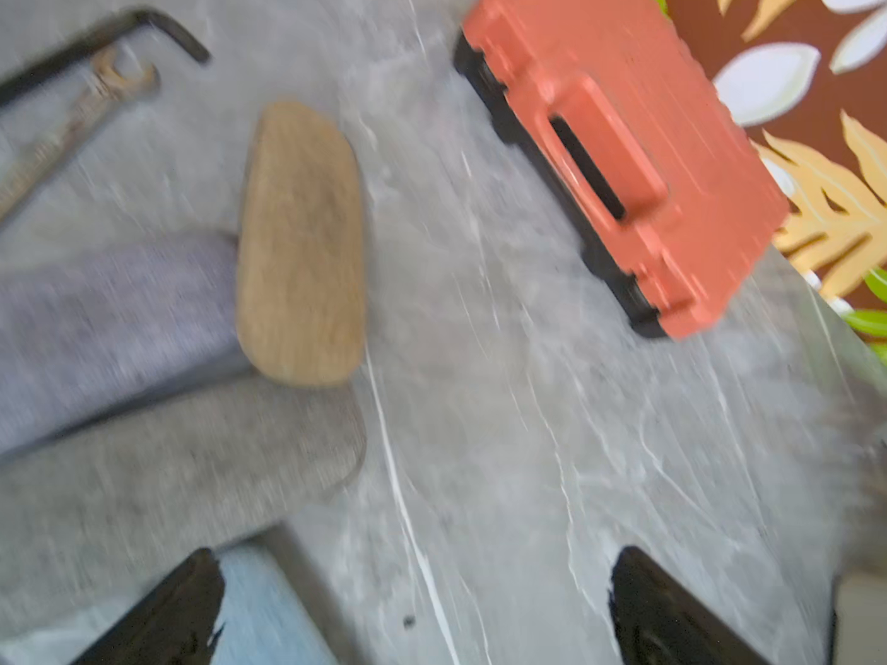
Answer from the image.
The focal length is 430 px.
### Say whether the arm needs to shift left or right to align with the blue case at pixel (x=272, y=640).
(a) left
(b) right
(a)

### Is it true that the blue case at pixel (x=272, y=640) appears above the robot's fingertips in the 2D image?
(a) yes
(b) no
(b)

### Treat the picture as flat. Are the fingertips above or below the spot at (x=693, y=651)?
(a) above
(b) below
(a)

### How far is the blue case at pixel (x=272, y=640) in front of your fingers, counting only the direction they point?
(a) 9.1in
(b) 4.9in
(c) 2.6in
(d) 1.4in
(d)

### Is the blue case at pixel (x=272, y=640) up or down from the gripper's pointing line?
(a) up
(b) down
(b)

